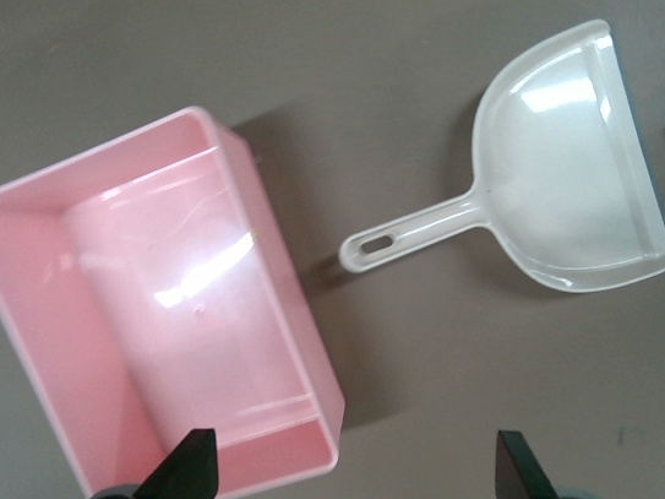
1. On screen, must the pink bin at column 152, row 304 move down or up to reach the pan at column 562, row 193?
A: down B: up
B
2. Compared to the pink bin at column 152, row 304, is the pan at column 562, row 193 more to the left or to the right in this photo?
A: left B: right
B
